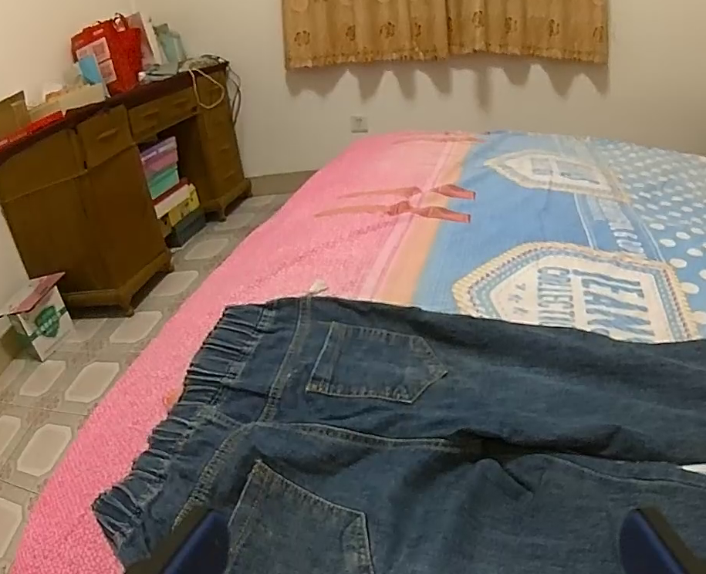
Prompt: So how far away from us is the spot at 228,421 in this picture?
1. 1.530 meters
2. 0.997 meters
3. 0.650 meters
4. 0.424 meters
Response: 4

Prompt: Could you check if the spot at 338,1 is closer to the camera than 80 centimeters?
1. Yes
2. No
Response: 2

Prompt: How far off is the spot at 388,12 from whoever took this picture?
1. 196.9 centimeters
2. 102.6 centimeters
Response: 1

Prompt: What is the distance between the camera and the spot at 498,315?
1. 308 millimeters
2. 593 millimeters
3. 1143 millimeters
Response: 2

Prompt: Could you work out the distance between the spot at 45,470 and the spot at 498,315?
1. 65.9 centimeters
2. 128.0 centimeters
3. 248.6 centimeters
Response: 2

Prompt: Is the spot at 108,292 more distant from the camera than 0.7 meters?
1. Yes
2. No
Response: 1

